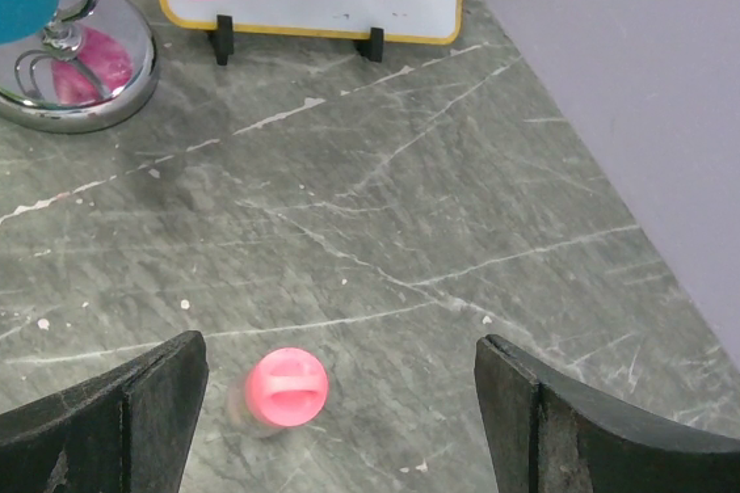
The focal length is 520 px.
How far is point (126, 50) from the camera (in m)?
0.41
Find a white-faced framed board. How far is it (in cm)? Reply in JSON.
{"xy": [316, 3], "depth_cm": 47.5}
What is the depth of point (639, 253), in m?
0.58
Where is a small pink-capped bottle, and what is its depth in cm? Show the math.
Position in the image: (281, 395)
Edge pixels: (253, 370), (306, 422)
Apparent span = sqrt((306 - 253)**2 + (422 - 370)**2) = 74 px
True span ~ 4.0 cm
Depth = focal length * true span / apparent span = 520 * 4.0 / 74 = 28.1 cm
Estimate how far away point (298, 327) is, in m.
0.42
